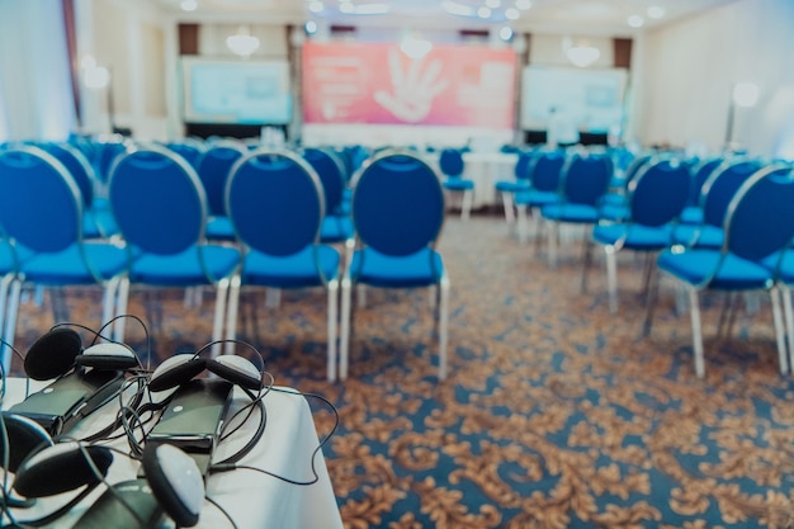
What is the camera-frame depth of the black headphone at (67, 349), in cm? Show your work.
Edges: (24, 371), (134, 356)
Physical span parallel to the image plane ≈ 17.1 cm
Apparent span = √((134 − 24)² + (371 − 356)²) = 111 px
Focal length ≈ 560 px
Distance from the camera = focal length × physical span ÷ apparent span = 560 × 17.1 ÷ 111 = 86.3 cm
